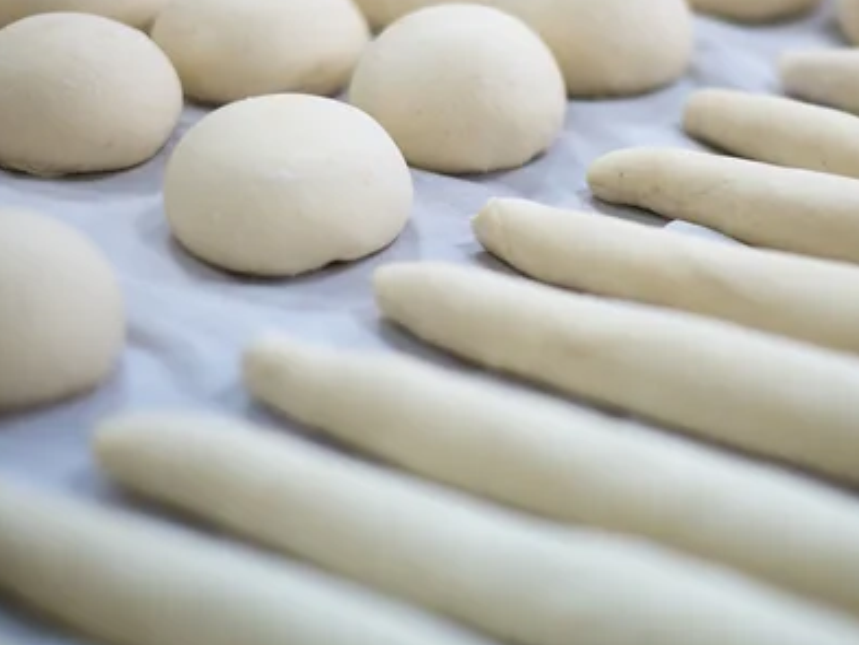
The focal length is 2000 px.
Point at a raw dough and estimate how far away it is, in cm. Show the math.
Position in the image: (285, 186)
Edge pixels: (165, 191), (409, 182)
Span in pixels = √((409 - 165)² + (191 - 182)²) = 244 px
True span ≈ 7.5 cm
Depth = focal length · true span / span in pixels = 2000 · 7.5 / 244 = 61.5 cm
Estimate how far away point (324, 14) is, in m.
0.719
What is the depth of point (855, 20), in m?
0.769
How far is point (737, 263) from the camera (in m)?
0.576
